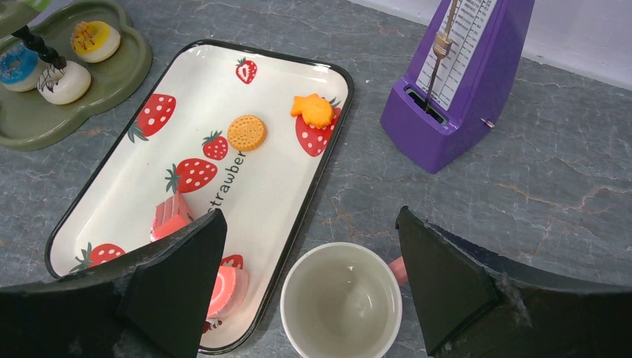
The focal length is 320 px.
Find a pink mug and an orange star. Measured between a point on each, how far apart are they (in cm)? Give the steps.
Pink mug: pixel (342, 299), depth: about 27.8 cm
Orange star: pixel (313, 111), depth: about 38.1 cm
Offset across the image: about 18.6 cm
Depth offset = 38.1 - 27.8 = 10.3 cm
Distance = sqrt(offset across the image^2 + depth offset^2) = sqrt(18.6^2 + 10.3^2) = 21.3 cm
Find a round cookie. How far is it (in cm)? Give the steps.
Location: (247, 132)
Opposite edges: (227, 133), (266, 133)
Apparent size = 266 - 227 = 39 px
Actual size: about 5.0 cm
Distance = focal length * actual size / apparent size = 320 * 5.0 / 39 = 41.0 cm
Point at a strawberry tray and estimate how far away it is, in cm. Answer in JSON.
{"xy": [261, 180], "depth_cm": 37.2}
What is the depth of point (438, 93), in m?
0.296
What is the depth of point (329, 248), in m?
0.233
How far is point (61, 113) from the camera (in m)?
0.446
